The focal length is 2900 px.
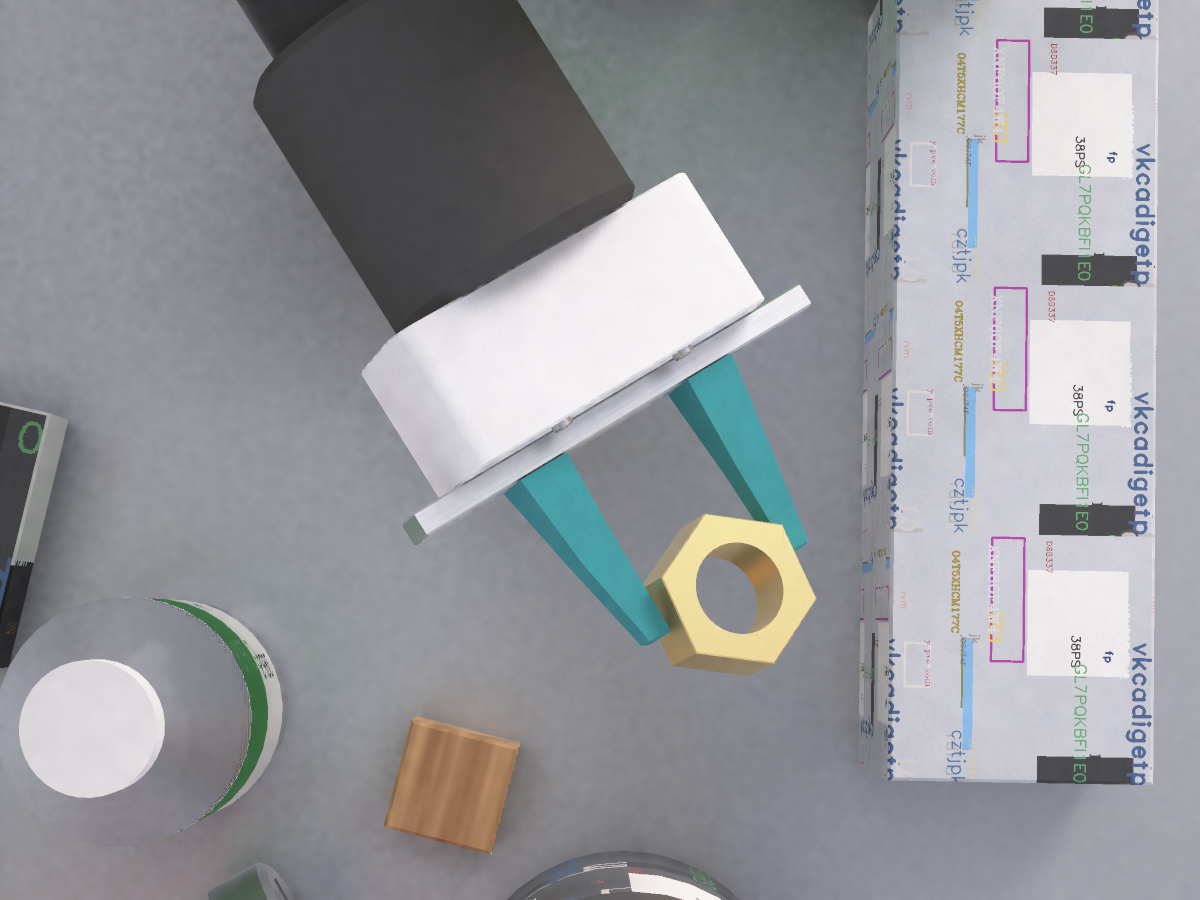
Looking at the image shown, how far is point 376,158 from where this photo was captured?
0.633m

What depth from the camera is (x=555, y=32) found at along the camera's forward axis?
79.1 cm

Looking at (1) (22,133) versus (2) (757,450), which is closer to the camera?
(2) (757,450)

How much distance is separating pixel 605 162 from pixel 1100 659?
177mm

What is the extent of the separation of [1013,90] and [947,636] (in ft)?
0.443

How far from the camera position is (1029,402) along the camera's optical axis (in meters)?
0.710

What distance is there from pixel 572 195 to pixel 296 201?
17.2cm

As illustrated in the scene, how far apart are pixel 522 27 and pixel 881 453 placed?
0.510 ft

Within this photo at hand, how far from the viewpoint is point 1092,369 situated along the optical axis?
710mm

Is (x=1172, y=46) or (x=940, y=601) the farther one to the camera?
(x=1172, y=46)

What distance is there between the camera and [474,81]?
632 mm

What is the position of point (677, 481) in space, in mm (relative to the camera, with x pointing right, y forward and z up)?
(21, 784, -9)

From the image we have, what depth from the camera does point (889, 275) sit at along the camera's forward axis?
722 mm

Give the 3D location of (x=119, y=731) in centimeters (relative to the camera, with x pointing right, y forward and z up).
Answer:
(-10.5, 63.4, -6.1)

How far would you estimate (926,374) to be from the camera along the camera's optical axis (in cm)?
71.0

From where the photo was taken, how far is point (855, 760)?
0.780 m

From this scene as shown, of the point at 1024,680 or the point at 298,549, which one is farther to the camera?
the point at 298,549

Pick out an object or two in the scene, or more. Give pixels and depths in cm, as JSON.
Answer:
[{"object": "box", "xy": [1009, 392], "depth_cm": 71.0}, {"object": "cube", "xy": [452, 785], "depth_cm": 75.0}]
